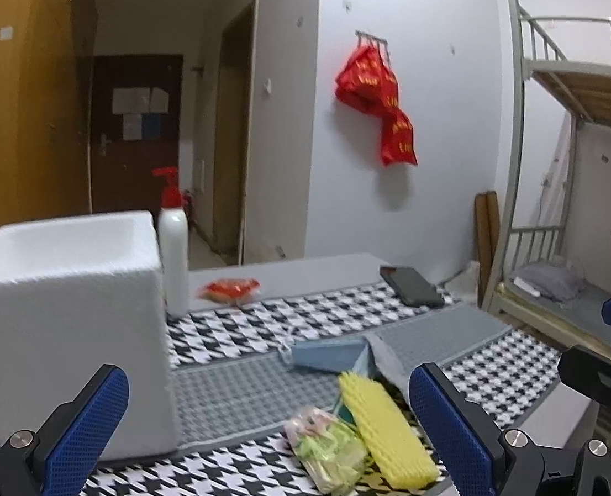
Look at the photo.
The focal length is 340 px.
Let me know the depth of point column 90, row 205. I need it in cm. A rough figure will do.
About 322 cm

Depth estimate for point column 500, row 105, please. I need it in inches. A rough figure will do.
About 82 in

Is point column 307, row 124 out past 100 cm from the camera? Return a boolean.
True

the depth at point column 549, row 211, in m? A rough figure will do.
About 1.89 m

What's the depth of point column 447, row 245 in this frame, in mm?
About 2141 mm

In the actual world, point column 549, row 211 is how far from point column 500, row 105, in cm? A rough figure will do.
About 85 cm

